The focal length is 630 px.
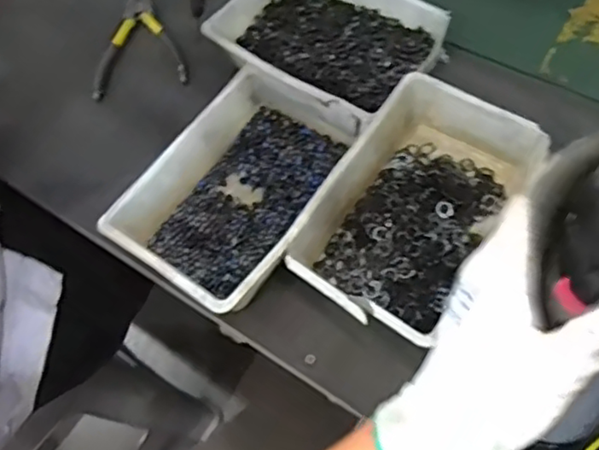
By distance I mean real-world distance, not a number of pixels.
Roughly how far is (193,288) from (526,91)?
1.208 ft

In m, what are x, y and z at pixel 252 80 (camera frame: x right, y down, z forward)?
(-0.043, -0.135, 0.592)

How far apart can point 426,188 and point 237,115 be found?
19.2cm

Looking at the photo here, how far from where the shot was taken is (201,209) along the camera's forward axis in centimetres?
57.0

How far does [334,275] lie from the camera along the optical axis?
51.5 centimetres

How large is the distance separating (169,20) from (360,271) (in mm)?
368

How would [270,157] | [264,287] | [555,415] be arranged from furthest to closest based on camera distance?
[270,157]
[264,287]
[555,415]

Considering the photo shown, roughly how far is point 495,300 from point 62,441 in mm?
1213

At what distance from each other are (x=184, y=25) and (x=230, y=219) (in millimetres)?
251

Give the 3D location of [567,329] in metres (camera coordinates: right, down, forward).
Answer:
(0.119, 0.046, 0.271)

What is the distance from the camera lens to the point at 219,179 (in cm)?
58.6

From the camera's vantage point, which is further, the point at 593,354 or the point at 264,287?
the point at 264,287

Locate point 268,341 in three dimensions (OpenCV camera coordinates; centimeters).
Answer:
(-2.4, 9.2, 50.1)

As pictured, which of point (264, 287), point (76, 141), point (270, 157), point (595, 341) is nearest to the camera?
point (595, 341)

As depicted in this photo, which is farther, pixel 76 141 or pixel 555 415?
pixel 76 141

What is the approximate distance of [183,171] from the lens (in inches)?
22.52

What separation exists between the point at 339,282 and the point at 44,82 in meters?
0.442

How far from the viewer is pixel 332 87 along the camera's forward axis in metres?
0.608

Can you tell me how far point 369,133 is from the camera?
516 millimetres

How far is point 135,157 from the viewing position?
644mm

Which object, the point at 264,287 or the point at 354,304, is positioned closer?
the point at 354,304

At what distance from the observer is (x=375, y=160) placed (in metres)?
0.541

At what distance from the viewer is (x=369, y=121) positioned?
0.522 metres
